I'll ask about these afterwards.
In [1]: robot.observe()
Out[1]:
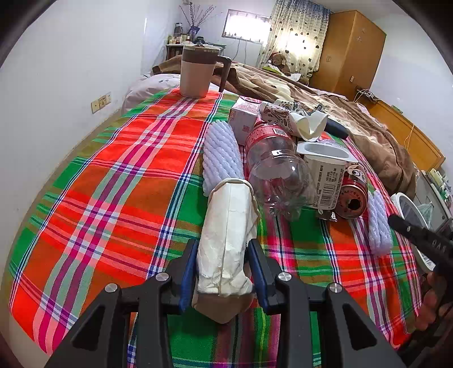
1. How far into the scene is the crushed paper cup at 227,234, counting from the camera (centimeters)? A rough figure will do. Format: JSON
{"result_cm": 10}
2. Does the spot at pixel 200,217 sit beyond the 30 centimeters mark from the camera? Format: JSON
{"result": false}
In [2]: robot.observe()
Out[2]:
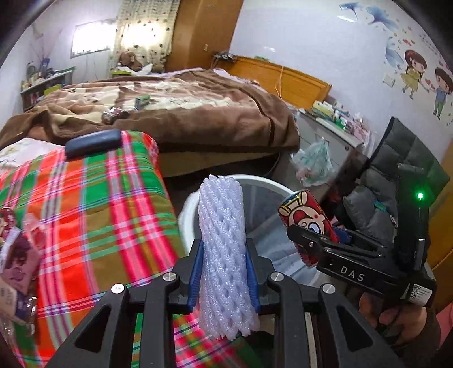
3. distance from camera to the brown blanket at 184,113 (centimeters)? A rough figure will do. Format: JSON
{"result_cm": 62}
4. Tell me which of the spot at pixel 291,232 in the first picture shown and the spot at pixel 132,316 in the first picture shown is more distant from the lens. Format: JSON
{"result": "spot at pixel 291,232 in the first picture shown"}
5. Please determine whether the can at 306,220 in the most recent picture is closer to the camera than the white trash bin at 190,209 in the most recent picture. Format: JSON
{"result": true}
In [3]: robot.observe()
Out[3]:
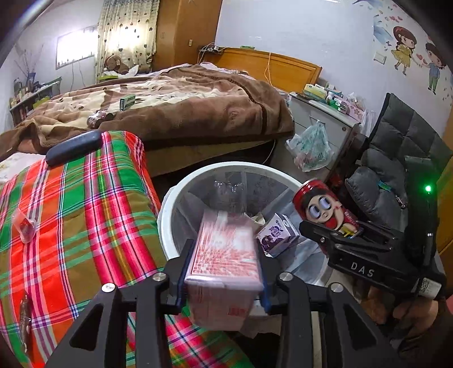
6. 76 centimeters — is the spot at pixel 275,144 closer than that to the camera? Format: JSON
{"result": false}
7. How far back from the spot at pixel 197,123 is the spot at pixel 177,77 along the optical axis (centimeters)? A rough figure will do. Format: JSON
{"result_cm": 62}
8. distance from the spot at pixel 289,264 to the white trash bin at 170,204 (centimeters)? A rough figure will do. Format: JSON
{"result_cm": 22}
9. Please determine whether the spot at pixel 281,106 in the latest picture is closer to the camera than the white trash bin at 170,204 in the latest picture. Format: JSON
{"result": false}
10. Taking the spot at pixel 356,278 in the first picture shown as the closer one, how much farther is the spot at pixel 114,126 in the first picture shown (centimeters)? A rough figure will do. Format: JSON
{"result_cm": 10}
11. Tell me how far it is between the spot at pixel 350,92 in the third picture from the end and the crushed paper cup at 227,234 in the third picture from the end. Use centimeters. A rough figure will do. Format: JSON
{"result_cm": 246}
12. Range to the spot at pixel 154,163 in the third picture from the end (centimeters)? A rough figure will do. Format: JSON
{"result_cm": 18}
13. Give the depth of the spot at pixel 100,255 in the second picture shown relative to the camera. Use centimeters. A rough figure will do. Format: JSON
{"result_cm": 16}
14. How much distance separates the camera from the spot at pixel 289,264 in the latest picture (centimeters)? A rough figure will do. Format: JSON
{"result_cm": 28}
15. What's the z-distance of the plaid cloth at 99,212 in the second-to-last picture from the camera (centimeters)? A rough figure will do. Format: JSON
{"result_cm": 20}
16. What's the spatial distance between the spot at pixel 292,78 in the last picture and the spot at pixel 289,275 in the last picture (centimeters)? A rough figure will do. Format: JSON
{"result_cm": 141}
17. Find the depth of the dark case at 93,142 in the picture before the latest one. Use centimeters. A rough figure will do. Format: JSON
{"result_cm": 28}
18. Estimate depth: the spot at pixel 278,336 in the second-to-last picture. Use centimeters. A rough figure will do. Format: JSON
{"result_cm": 4}
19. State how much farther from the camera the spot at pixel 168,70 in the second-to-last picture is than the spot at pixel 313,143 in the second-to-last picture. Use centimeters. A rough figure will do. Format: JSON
{"result_cm": 101}
